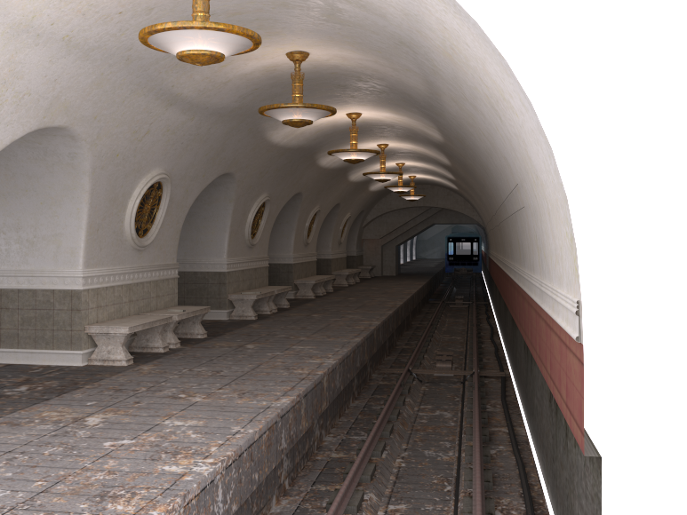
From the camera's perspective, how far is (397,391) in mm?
13184

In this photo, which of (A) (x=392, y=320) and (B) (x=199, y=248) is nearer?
(B) (x=199, y=248)

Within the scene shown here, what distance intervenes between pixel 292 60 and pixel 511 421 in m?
5.88

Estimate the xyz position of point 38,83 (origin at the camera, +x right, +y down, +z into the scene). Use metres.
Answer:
(-2.97, -1.70, 7.56)

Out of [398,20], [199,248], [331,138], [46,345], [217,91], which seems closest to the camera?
[398,20]

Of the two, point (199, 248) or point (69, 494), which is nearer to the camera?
point (69, 494)

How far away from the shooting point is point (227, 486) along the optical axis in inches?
231

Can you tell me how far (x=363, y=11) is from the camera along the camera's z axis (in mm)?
7350

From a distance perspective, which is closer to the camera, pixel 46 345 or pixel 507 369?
pixel 46 345

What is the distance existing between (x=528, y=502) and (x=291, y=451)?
2.51 metres

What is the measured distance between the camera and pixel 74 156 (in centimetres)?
938

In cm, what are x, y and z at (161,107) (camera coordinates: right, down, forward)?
(-236, -194, 1009)

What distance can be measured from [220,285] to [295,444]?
7605 mm

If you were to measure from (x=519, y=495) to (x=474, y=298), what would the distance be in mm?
24978

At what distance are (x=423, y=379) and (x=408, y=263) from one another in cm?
4122

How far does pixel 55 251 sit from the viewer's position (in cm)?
1010

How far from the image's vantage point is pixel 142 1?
7.30 m

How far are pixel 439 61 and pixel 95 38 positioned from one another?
11.0 feet

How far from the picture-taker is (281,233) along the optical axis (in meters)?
21.9

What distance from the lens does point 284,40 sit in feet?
30.7

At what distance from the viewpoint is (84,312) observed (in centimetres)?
1012

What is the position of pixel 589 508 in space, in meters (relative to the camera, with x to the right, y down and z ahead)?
(1.64, 1.67, 5.37)

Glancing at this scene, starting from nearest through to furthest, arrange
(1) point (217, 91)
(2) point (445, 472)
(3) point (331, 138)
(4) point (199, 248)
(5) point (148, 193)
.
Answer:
(2) point (445, 472) < (1) point (217, 91) < (5) point (148, 193) < (4) point (199, 248) < (3) point (331, 138)
